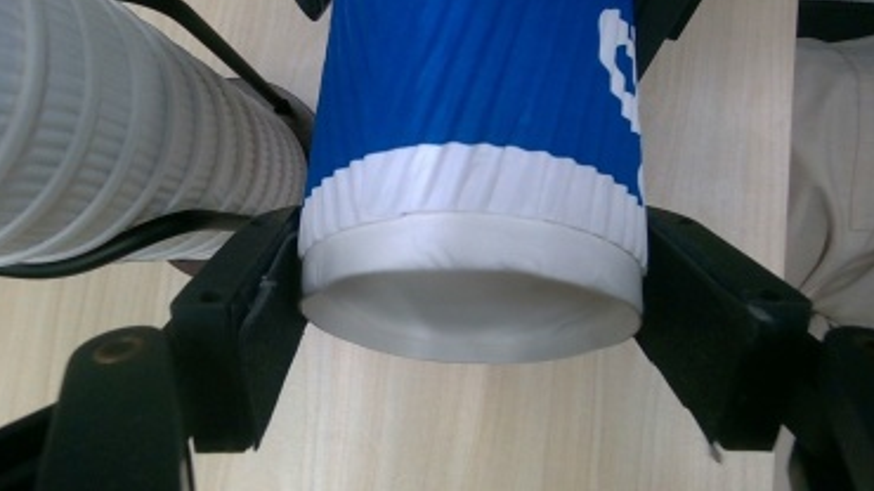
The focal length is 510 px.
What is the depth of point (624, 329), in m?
0.08
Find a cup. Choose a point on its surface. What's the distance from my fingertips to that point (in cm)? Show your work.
Where the fingertips would meet: at (460, 241), depth ≈ 11.4 cm
Cup: at (473, 241), depth ≈ 6.3 cm
Ahead = object depth − fingertip depth = 6.3 − 11.4 = -5.1 cm
Right of the fingertips ≈ -0.3 cm
Down from the fingertips ≈ -0.3 cm
Distance = √(ahead² + right² + down²) = √((-5.1)² + (-0.3)² + (-0.3)²) = 5.1 cm
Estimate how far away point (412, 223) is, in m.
0.06
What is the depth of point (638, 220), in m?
0.07
